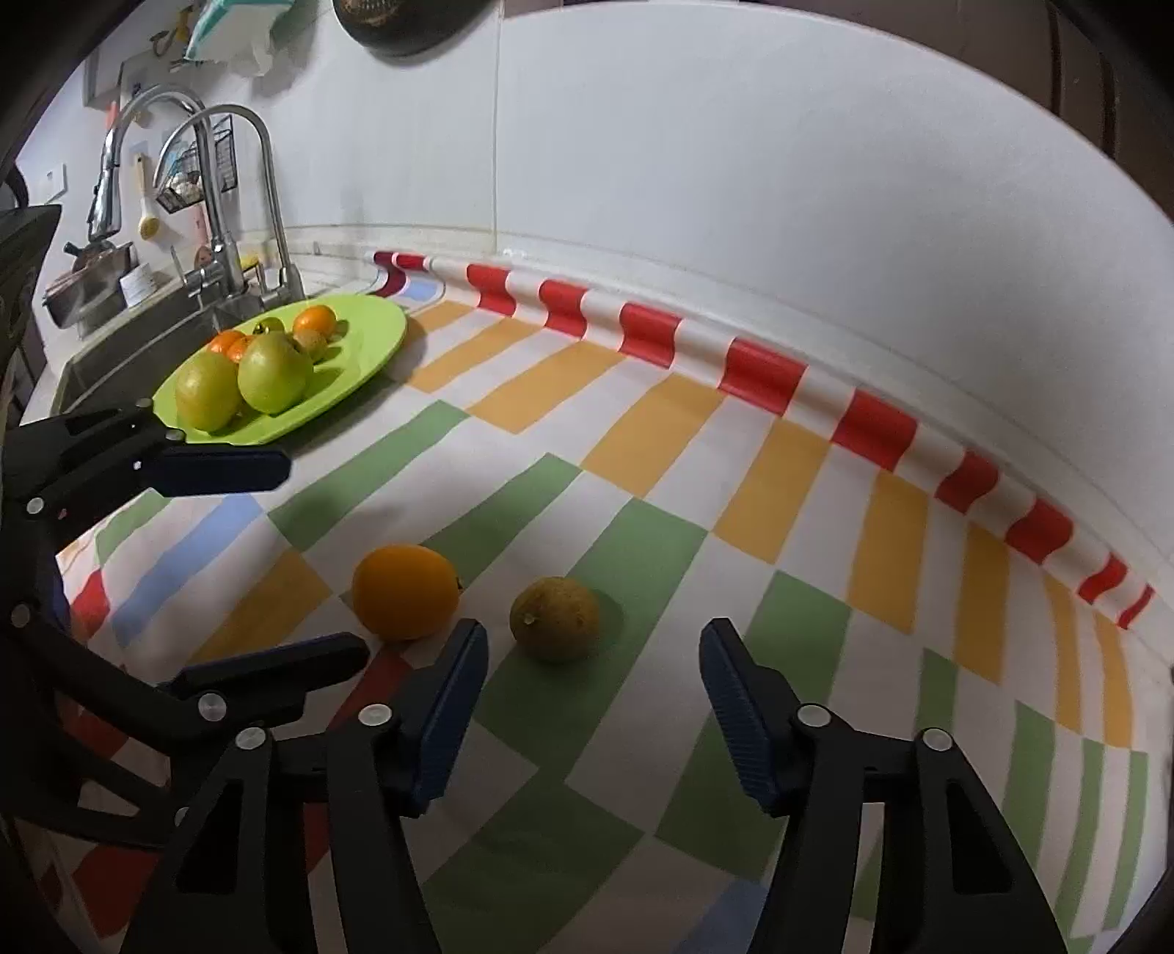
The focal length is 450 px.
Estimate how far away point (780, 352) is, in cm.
22.8
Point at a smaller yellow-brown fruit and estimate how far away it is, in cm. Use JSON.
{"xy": [556, 618], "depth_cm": 13.1}
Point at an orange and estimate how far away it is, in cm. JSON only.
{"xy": [406, 591], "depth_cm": 13.0}
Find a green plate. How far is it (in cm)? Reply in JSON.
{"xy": [367, 346], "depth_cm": 26.2}
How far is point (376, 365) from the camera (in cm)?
23.1
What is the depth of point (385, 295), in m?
0.362
